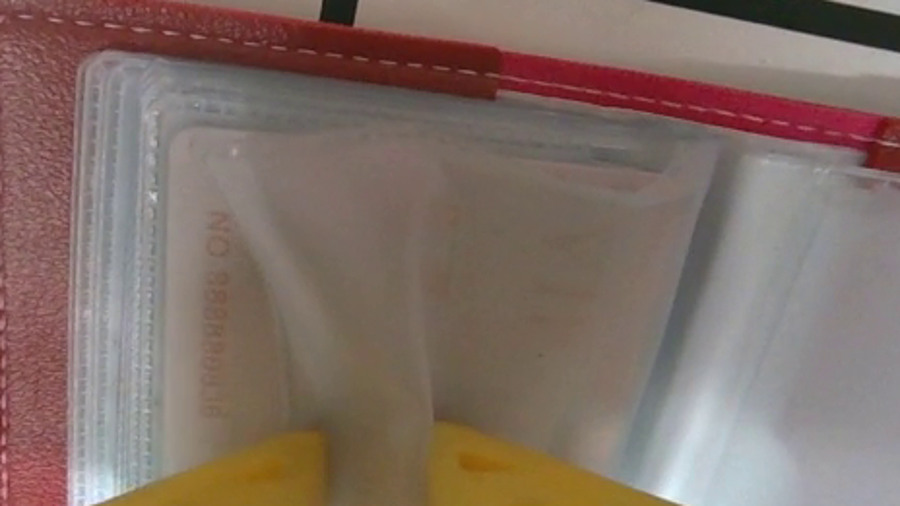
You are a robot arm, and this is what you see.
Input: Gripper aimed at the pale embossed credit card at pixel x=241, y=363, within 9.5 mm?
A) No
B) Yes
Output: A
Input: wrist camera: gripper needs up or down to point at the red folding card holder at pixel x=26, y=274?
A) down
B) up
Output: B
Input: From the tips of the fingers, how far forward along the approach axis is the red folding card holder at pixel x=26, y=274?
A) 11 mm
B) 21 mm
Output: A
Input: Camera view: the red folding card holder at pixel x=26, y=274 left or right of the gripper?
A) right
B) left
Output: B
